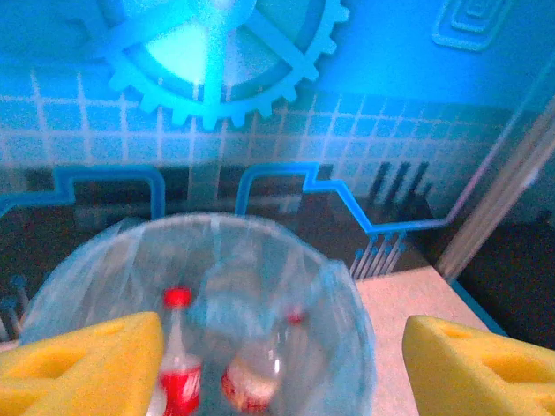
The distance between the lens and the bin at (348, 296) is 329 millimetres.
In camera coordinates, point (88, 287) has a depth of 278 millimetres.
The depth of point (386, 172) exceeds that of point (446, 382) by 498 millimetres.
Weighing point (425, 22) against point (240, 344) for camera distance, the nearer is point (240, 344).
